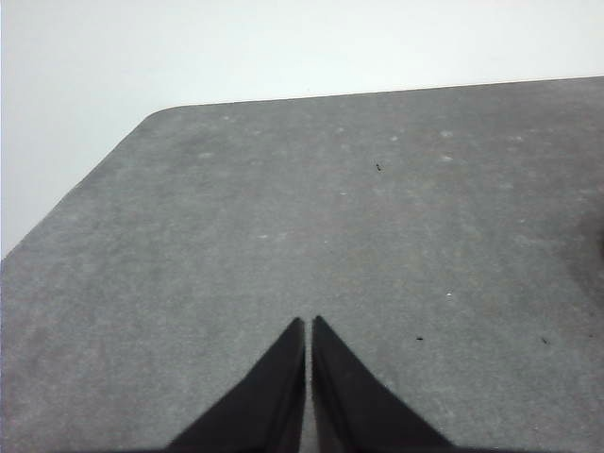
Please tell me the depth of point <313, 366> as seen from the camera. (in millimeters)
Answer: I'd estimate 106 mm.
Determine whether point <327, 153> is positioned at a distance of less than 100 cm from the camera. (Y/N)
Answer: Y.
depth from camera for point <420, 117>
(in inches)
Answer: That's 23.0 in.
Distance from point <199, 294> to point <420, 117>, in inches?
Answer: That's roughly 16.1 in.
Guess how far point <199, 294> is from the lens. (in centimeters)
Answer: About 31.4 cm.
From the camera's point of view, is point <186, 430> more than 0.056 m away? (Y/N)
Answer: Y.
